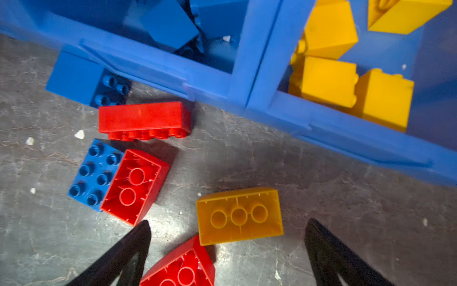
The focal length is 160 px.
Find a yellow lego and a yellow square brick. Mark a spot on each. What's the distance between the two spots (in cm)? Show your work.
Yellow lego: pixel (240, 215), depth ≈ 12.7 cm
Yellow square brick: pixel (326, 84), depth ≈ 11.7 cm
Offset across the image ≈ 11.2 cm
Depth offset = 12.7 − 11.7 = 1.0 cm
Total distance = √(offset across the image² + depth offset²) = √(11.2² + 1.0²) = 11.2 cm
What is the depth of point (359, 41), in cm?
15.4
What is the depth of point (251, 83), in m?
0.09
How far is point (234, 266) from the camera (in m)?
0.14
